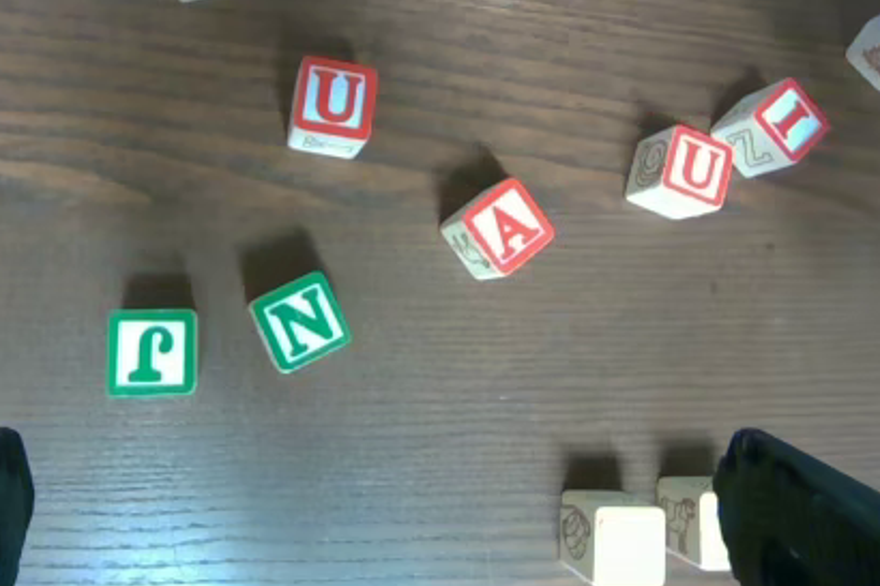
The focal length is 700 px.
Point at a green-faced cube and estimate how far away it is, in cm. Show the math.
Pixel: (151, 331)
Opposite edges: (108, 353), (196, 353)
Apparent span = 196 - 108 = 88 px
Physical span ≈ 3.0 cm
Distance = focal length × physical span / apparent span = 700 × 3.0 / 88 = 23.9 cm
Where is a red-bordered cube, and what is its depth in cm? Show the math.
Pixel: (335, 84)
Opposite edges: (295, 102), (371, 114)
Apparent span = √((371 - 295)² + (114 - 102)²) = 77 px
Physical span ≈ 3.0 cm
Distance = focal length × physical span / apparent span = 700 × 3.0 / 77 = 27.3 cm
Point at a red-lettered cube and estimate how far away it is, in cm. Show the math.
Pixel: (499, 230)
Opposite edges: (462, 258), (534, 204)
Apparent span = √((534 - 462)² + (258 - 204)²) = 90 px
Physical span ≈ 3.7 cm
Distance = focal length × physical span / apparent span = 700 × 3.7 / 90 = 28.8 cm
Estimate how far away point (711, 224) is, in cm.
33.2
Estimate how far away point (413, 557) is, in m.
0.283
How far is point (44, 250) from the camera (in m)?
0.271
